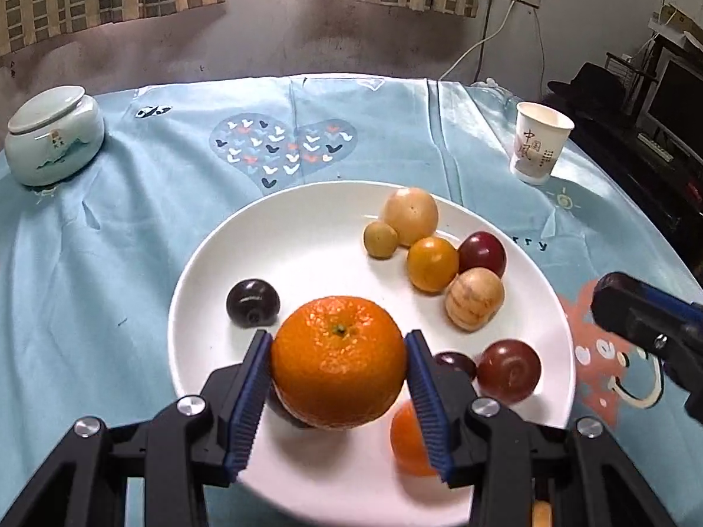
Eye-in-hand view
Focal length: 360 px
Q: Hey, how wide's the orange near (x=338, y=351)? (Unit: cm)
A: Approx. 4.2 centimeters
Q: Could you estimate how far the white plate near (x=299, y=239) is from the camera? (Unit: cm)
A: Approx. 27.4 centimeters
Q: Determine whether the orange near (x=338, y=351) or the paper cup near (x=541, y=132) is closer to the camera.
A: The orange
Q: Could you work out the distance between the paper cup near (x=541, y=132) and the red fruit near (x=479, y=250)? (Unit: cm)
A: Approx. 19.9 centimeters
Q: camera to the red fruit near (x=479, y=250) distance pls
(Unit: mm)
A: Approx. 246 millimeters
